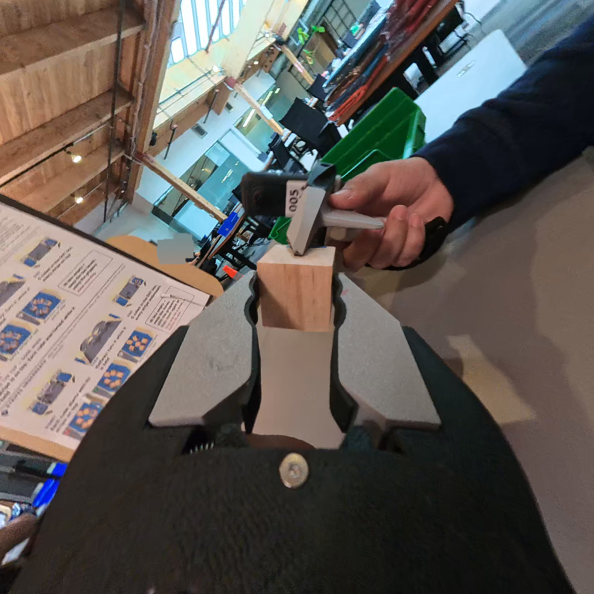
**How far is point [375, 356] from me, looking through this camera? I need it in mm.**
80 mm

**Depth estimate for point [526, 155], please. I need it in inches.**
9 in

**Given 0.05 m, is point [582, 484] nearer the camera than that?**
No

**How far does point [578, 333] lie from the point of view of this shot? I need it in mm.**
157 mm

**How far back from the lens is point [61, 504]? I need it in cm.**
5 cm

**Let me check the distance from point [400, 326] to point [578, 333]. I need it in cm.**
15 cm

